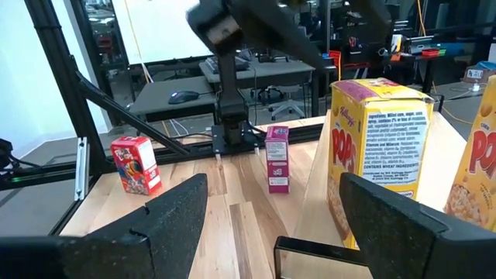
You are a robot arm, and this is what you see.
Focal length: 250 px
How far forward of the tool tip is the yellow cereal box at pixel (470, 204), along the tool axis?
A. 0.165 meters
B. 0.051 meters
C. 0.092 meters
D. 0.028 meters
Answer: B
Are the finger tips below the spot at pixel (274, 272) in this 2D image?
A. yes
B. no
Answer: B
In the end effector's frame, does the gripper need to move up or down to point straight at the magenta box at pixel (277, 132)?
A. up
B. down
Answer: B
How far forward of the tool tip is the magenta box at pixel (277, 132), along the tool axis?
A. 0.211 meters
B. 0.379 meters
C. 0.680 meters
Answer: B
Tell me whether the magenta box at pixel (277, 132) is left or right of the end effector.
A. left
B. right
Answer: B
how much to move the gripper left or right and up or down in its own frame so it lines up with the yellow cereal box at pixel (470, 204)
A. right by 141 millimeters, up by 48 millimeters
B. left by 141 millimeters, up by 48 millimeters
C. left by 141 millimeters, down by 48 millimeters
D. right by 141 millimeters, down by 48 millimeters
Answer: D
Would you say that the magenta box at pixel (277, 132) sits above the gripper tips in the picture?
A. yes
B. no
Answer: A
